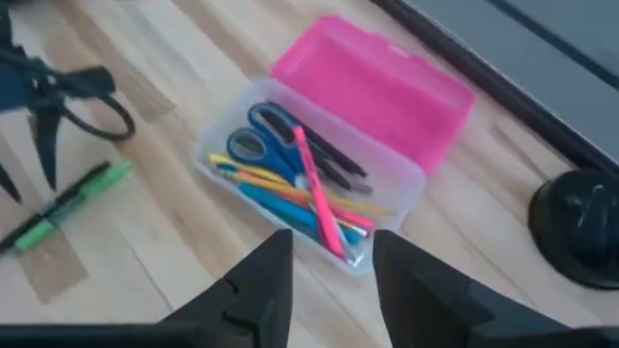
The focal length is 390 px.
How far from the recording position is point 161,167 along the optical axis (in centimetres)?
41.8

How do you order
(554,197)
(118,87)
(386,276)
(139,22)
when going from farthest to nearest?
(139,22) > (118,87) > (554,197) > (386,276)

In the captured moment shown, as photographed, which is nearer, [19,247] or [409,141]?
[19,247]

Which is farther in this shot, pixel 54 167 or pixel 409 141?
pixel 409 141

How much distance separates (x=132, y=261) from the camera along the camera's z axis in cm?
37.0

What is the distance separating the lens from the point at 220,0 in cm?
54.2

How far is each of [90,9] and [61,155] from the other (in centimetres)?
22.8

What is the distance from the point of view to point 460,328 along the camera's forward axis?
6.1 centimetres

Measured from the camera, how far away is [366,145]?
41.1 centimetres

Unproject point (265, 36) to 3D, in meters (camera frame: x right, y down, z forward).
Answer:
(-0.059, -0.182, 0.517)

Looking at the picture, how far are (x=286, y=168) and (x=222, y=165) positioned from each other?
67 mm

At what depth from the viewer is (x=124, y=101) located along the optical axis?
0.45 m

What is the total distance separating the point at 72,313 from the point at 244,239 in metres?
0.17

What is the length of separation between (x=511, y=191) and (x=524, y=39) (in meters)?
1.70

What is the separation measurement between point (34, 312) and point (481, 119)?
0.52 meters

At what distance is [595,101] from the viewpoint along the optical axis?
66.11 inches

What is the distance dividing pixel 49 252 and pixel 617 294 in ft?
1.86

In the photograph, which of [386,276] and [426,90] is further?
[426,90]

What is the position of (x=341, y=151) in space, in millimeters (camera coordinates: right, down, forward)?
(35, -24, 432)

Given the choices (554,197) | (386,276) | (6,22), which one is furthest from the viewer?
(554,197)

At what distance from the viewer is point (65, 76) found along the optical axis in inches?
13.09

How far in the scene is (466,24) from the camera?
1.84 m

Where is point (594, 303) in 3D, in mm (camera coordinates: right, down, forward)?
(285, 129, 394)
